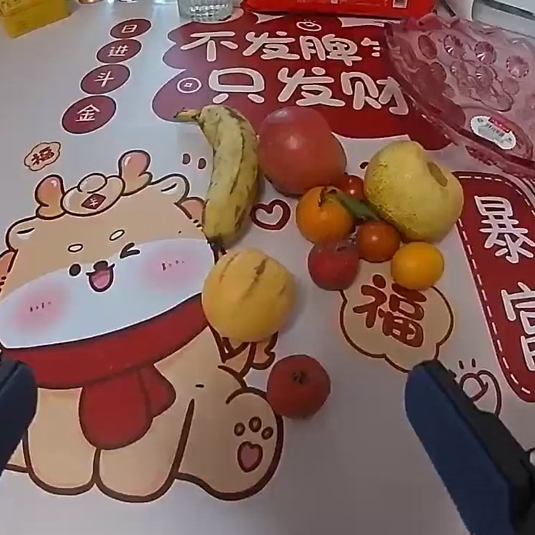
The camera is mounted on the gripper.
### If the robot collected items in top-down order as shown in the photo, which of the small red fruit @ column 298, row 386 or the striped yellow fruit @ column 249, row 296 would be collected earlier?
The striped yellow fruit.

### Sweeping your gaze up the frame from its lower edge, which would you notice first, the small red fruit @ column 298, row 386 or the striped yellow fruit @ column 249, row 296?
The small red fruit.

